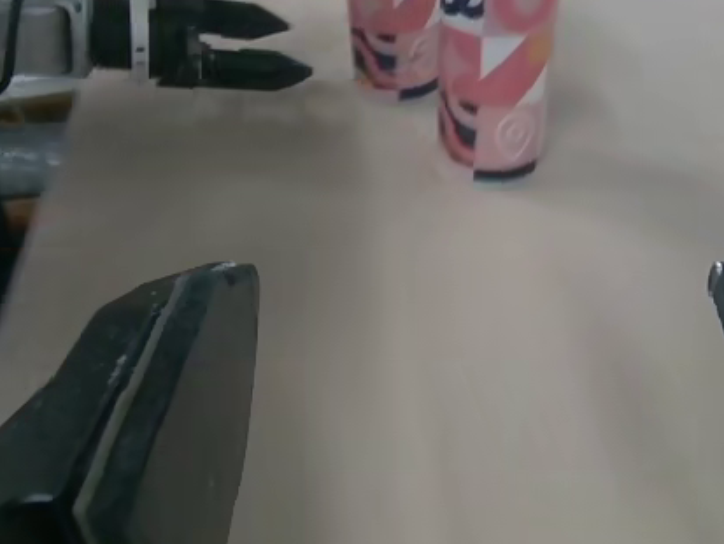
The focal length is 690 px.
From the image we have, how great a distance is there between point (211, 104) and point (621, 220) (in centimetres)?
29.9

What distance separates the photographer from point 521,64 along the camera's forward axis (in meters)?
0.368

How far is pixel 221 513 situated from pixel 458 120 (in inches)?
13.70

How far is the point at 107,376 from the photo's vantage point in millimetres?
67

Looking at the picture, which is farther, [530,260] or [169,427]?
[530,260]

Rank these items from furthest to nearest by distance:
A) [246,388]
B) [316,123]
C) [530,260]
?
[316,123] → [530,260] → [246,388]

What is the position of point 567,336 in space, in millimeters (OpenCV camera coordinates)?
(94, 29, 314)

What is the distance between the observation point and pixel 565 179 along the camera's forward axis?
40.2cm

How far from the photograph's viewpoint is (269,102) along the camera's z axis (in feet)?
1.633

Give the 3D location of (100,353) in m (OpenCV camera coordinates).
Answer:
(-0.025, 0.008, 0.070)

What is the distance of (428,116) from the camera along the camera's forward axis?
1.530 ft

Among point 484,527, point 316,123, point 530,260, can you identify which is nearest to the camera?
point 484,527

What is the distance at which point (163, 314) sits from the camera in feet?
0.250

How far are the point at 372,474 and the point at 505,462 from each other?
0.170 ft

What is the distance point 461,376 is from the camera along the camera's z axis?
11.97 inches

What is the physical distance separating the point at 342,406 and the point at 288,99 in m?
0.275

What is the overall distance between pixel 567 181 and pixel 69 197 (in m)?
0.302

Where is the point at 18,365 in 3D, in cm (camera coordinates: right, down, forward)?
(-15.8, 4.3, 33.5)

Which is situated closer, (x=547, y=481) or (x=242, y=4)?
(x=547, y=481)

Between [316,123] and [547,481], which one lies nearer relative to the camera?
[547,481]

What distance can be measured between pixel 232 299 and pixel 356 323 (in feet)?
0.806

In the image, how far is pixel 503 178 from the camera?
0.409 meters

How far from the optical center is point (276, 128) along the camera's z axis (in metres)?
0.471
